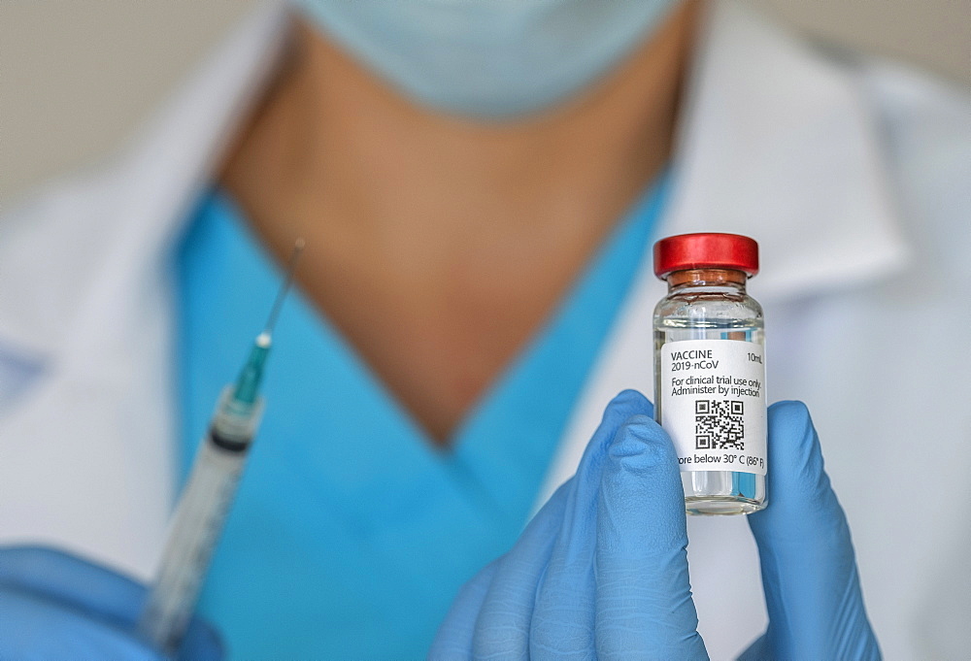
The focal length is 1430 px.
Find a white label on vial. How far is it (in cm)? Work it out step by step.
Location: (715, 404)
Opposite edges: (700, 340), (729, 470)
Size in the image = sqrt((729 - 700)^2 + (470 - 340)^2) = 133 px
Actual size: about 2.5 cm
Depth = focal length * actual size / size in the image = 1430 * 2.5 / 133 = 26.9 cm
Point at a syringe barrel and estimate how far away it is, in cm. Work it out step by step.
Location: (193, 539)
Opposite edges: (156, 647), (257, 413)
Size in the image = sqrt((257 - 156)^2 + (647 - 413)^2) = 255 px
Actual size: about 5.9 cm
Depth = focal length * actual size / size in the image = 1430 * 5.9 / 255 = 33.1 cm
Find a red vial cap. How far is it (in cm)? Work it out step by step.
Location: (706, 253)
Opposite edges: (654, 254), (757, 252)
Size in the image = sqrt((757 - 654)^2 + (254 - 252)^2) = 103 px
Actual size: about 2.0 cm
Depth = focal length * actual size / size in the image = 1430 * 2.0 / 103 = 27.8 cm
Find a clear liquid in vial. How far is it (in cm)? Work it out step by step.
Location: (711, 481)
Opposite edges: (697, 318), (724, 512)
Size in the image = sqrt((724 - 697)^2 + (512 - 318)^2) = 196 px
Actual size: about 3.8 cm
Depth = focal length * actual size / size in the image = 1430 * 3.8 / 196 = 27.7 cm
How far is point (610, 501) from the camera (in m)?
0.274
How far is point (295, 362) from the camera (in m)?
0.436
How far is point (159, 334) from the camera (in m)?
0.440
